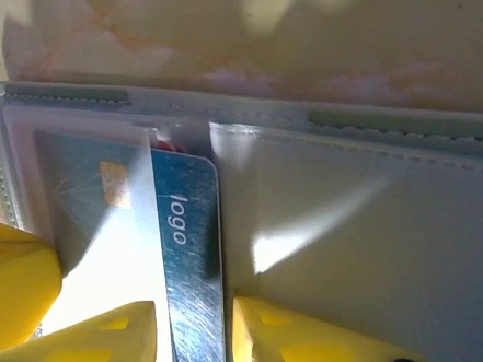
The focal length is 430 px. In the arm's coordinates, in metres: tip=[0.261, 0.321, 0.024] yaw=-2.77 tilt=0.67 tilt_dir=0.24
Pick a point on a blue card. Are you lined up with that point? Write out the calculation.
Blue card: pixel (190, 250)
Where the gripper would land, going straight down: (207, 308)
Error right in the image ≈ -0.004 m
Error up in the image ≈ 0.014 m
Image right, in the arm's axes = (cos(yaw), sin(yaw)) = (cos(-2.77), sin(-2.77)) = (-0.932, -0.363)
Image up, in the arm's axes = (-sin(yaw), cos(yaw)) = (0.363, -0.932)
Move = error right × image right + error up × image up = -0.004 × (-0.932, -0.363) + 0.014 × (0.363, -0.932) = (0.009, -0.012) m
Goal = tip + move = (0.261, 0.321) + (0.009, -0.012) = (0.270, 0.309) m
Distance to move = √(0.009² + (-0.012)²) = 0.015 m
Lined up (within 0.02 m)? 0.015 < 0.02, so yes
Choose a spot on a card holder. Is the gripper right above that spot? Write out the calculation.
Card holder: pixel (381, 240)
Where the gripper would land, going straight down: (207, 308)
Error right in the image ≈ 0.033 m
Error up in the image ≈ 0.027 m
Image right, in the arm's axes = (cos(yaw), sin(yaw)) = (cos(-2.77), sin(-2.77)) = (-0.932, -0.363)
Image up, in the arm's axes = (-sin(yaw), cos(yaw)) = (0.363, -0.932)
Move = error right × image right + error up × image up = 0.033 × (-0.932, -0.363) + 0.027 × (0.363, -0.932) = (-0.021, -0.037) m
Goal = tip + move = (0.261, 0.321) + (-0.021, -0.037) = (0.240, 0.284) m
Distance to move = √((-0.021)² + (-0.037)²) = 0.043 m
Lined up (within 0.02 m)? 0.043 ≥ 0.02, so no
